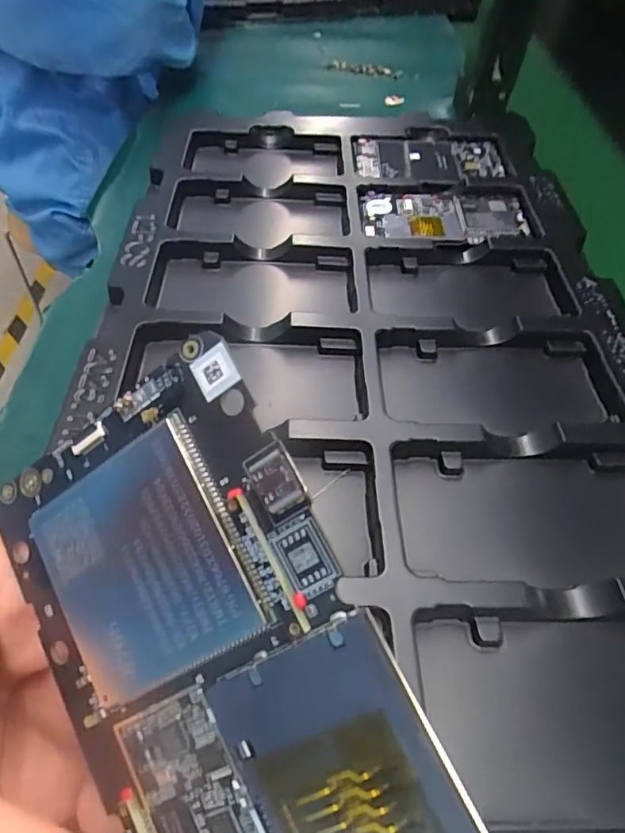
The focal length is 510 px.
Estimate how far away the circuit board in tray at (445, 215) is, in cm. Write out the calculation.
Edges: (361, 212), (528, 222)
Real span ≈ 13.0 cm
Apparent span = √((528 - 361)² + (222 - 212)²) = 167 px
Depth = focal length × real span / apparent span = 510 × 13.0 / 167 = 39.7 cm
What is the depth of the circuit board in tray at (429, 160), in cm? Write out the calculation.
Edges: (354, 159), (503, 162)
Real span ≈ 13.1 cm
Apparent span = √((503 - 354)² + (162 - 159)²) = 149 px
Depth = focal length × real span / apparent span = 510 × 13.1 / 149 = 44.8 cm
